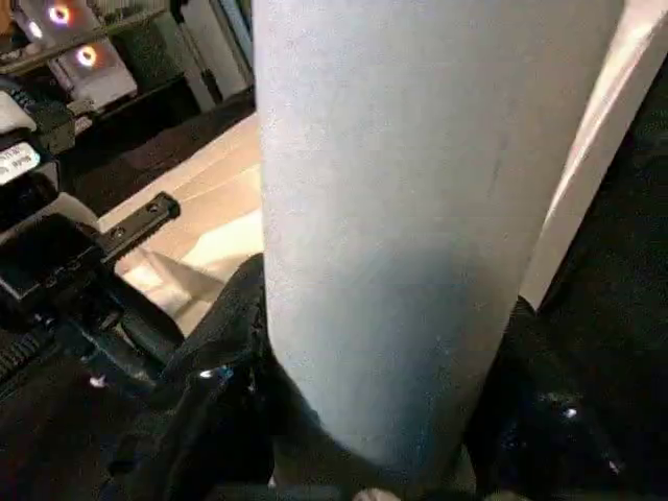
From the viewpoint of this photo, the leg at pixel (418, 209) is 52 mm away.
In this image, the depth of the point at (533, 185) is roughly 53 mm.
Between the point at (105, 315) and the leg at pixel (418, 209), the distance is 198 mm.
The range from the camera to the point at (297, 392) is 73 mm.
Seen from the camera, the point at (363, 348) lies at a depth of 64 mm.
